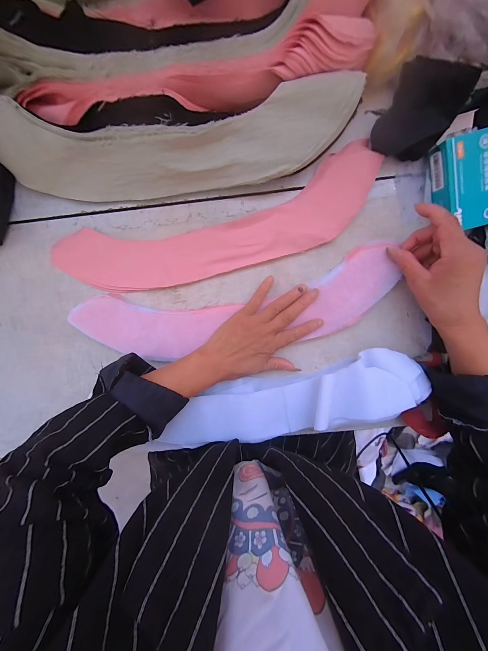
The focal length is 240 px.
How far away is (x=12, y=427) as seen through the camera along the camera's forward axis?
0.365 m

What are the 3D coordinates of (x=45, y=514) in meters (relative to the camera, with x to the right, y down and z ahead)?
(-0.159, 0.152, 0.192)

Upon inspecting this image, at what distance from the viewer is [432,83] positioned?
239 mm

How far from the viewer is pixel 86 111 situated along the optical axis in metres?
0.257

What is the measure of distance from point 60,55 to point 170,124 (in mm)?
126

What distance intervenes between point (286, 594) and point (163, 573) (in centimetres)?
8.8

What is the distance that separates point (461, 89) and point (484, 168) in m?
0.084

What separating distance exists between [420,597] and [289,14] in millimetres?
478

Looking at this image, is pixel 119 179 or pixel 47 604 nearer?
pixel 47 604

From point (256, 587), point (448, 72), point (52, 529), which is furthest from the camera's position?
point (448, 72)

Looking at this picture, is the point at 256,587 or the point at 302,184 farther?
the point at 302,184

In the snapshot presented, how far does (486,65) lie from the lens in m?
0.242

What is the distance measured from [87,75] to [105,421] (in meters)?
0.358

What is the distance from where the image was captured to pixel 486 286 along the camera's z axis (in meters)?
0.299

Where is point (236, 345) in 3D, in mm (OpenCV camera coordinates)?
(-9, 24, 292)

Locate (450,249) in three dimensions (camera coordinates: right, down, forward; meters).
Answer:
(0.207, -0.076, 0.234)

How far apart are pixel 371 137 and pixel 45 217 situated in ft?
1.427

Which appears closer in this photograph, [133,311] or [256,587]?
[256,587]

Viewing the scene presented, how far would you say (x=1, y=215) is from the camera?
0.311m

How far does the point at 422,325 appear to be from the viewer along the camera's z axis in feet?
1.043

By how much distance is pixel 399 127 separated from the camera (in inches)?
10.53

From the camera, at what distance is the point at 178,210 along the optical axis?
316mm

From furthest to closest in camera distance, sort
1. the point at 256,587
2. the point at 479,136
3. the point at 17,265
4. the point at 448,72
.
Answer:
the point at 17,265 > the point at 479,136 > the point at 448,72 > the point at 256,587
